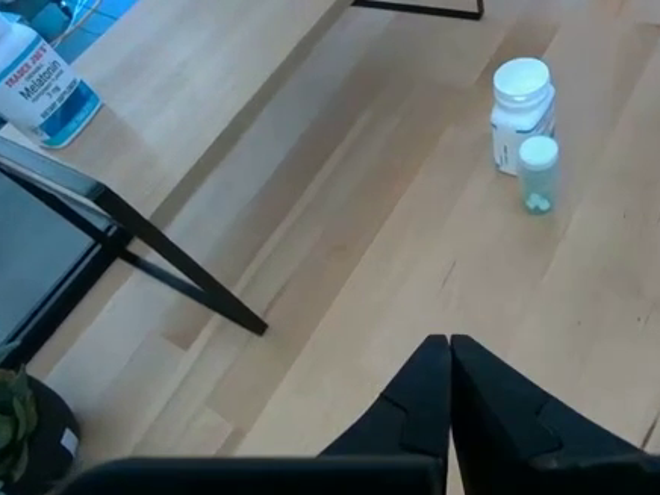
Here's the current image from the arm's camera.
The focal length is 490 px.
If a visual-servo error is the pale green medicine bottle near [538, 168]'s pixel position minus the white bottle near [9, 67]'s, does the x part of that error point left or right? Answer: right
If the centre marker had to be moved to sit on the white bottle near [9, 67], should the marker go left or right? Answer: left
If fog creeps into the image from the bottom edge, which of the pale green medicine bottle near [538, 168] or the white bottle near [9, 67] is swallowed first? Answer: the pale green medicine bottle
